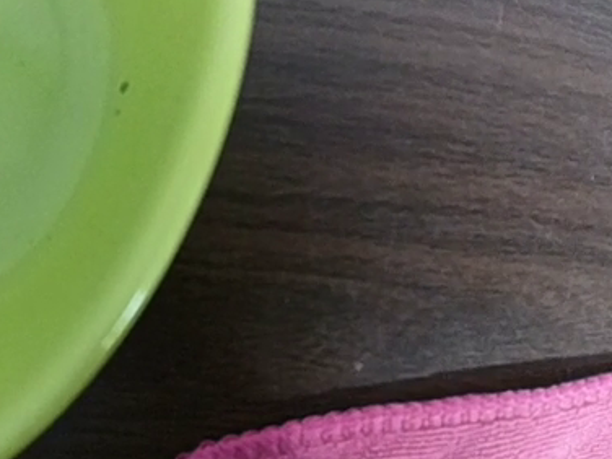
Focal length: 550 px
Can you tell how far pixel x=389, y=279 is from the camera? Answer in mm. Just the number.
98
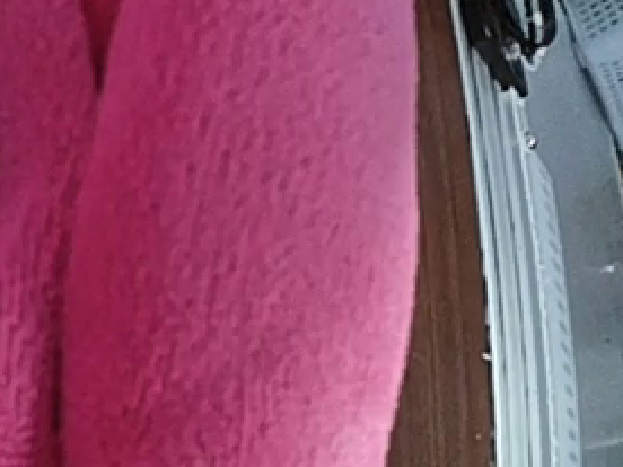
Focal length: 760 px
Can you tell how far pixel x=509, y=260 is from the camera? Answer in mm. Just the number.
321
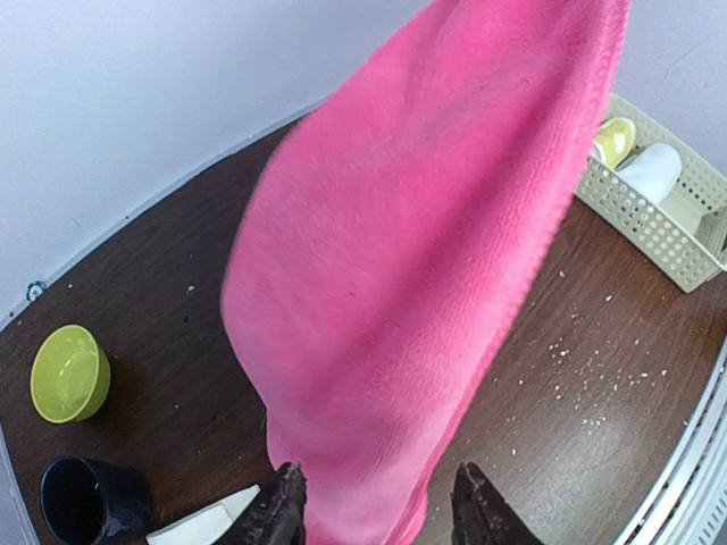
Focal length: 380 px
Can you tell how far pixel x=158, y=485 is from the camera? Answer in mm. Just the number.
313
